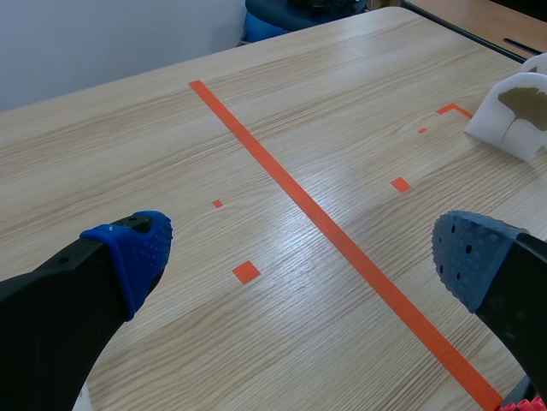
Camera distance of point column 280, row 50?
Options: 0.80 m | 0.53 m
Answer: 0.53 m
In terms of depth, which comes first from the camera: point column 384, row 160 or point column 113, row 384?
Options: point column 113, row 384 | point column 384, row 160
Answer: point column 113, row 384
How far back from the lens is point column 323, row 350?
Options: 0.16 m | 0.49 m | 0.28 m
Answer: 0.28 m
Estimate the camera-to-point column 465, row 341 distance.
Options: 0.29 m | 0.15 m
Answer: 0.29 m
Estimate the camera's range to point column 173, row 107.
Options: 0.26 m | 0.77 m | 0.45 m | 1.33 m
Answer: 0.45 m
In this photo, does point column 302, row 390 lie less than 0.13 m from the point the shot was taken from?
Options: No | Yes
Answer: No
